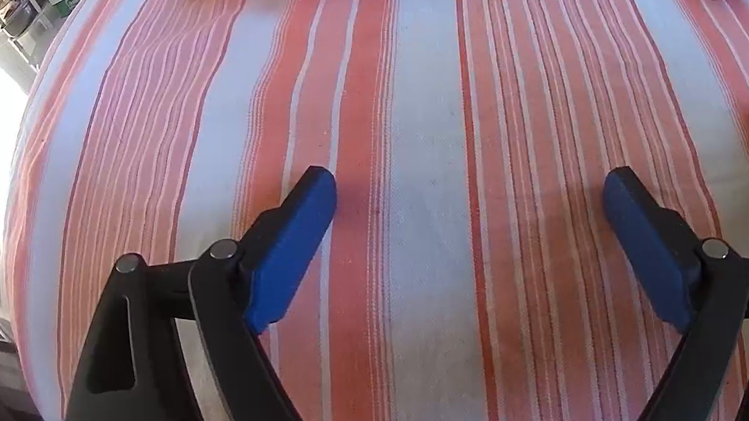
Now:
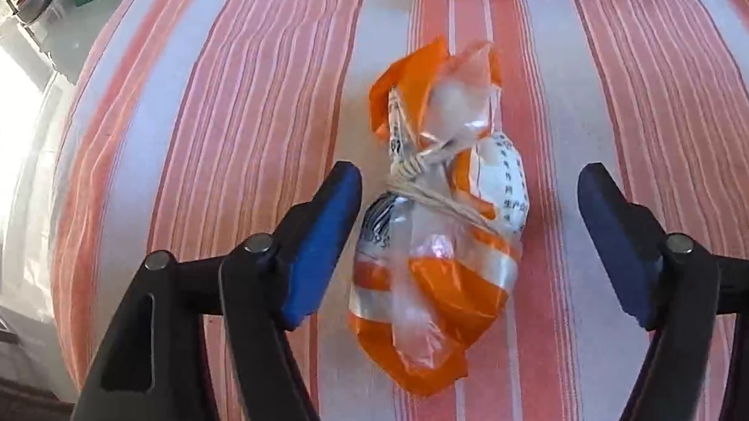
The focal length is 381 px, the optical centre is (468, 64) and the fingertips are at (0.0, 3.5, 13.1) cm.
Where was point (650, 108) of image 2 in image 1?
[521, 112]
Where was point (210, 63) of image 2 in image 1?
[116, 71]
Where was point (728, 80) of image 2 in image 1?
[645, 76]
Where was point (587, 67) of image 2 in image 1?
[450, 66]
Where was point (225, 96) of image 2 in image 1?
[124, 101]
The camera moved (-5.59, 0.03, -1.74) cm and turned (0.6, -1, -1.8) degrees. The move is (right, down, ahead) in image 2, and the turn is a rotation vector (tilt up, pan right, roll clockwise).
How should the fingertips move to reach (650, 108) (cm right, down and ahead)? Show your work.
Match in image 1: (521, 112)
Lens distortion: too large to triangulate
Depth: about 14.6 cm
Right of the camera: about 7.6 cm
Down from the camera: about 1.8 cm
Offset = (right, down, depth) - fingertips = (7.6, 1.8, 14.6) - (0.0, 3.5, 13.1) = (7.6, -1.7, 1.5) cm
Between the fingers? no
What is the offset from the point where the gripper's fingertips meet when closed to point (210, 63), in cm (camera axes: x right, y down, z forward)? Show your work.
Match in image 1: (116, 71)
Lens distortion: too large to triangulate
Depth: about 16.0 cm
Right of the camera: about -13.1 cm
Down from the camera: about -0.1 cm
Offset = (right, down, depth) - fingertips = (-13.1, -0.1, 16.0) - (0.0, 3.5, 13.1) = (-13.1, -3.6, 2.9) cm
Between the fingers? no
